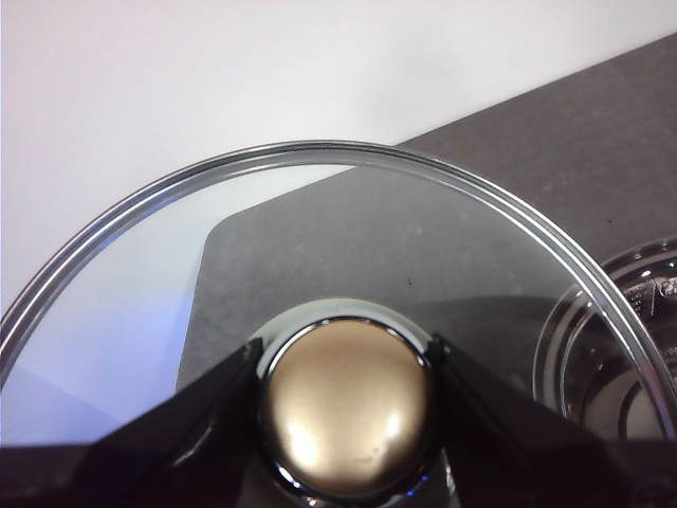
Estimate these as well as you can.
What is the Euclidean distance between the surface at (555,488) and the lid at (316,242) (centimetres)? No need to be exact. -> 65
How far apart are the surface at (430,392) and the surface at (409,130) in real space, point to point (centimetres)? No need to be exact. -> 71
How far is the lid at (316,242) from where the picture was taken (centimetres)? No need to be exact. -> 71
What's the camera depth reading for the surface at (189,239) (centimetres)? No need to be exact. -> 73
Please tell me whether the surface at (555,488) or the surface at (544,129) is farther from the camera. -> surface at (544,129)
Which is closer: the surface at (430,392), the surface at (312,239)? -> surface at (430,392)
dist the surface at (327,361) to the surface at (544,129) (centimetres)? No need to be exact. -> 68
